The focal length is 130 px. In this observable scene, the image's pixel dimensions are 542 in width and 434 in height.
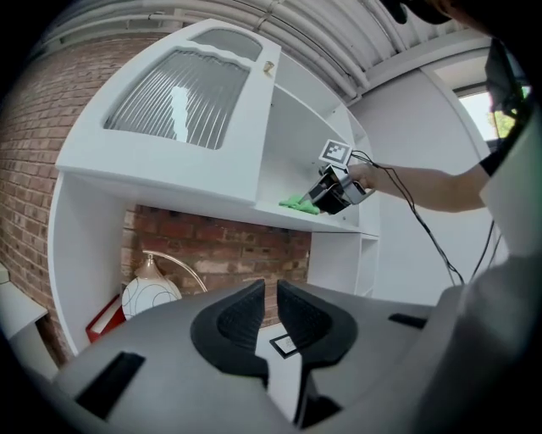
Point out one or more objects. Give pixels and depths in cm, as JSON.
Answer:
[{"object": "cloth", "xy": [299, 203], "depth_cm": 31.5}]

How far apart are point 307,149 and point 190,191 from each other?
492mm

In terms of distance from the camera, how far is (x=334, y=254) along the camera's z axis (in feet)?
1.520

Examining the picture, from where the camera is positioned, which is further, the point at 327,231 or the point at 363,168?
the point at 327,231

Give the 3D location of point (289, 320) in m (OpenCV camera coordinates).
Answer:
(0.016, 0.087, 0.088)

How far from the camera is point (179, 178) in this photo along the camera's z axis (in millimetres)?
123

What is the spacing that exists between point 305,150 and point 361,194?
332 millimetres

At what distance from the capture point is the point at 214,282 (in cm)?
42.0

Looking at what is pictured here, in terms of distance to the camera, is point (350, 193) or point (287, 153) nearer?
point (350, 193)

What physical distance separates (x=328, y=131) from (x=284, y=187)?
0.900ft

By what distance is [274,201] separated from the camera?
0.508 metres

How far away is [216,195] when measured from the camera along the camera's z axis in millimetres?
145

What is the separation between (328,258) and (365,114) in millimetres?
1481

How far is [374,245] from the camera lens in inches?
21.35

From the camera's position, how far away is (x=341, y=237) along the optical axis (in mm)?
450

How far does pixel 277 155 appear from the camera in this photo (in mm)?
529

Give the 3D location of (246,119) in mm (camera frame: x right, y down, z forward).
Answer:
(-38, -151, 170)

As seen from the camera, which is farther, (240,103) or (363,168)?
(363,168)
